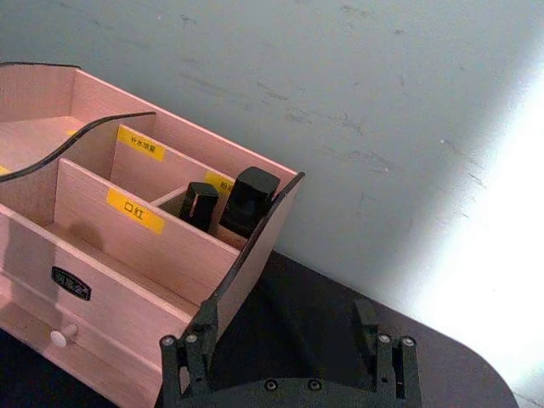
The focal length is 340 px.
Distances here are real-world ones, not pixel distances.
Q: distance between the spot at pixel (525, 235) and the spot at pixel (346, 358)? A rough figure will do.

~245 millimeters.

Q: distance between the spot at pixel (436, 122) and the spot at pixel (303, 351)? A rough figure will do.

~268 millimeters.

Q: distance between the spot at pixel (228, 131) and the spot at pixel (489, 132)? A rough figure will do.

~289 millimeters.

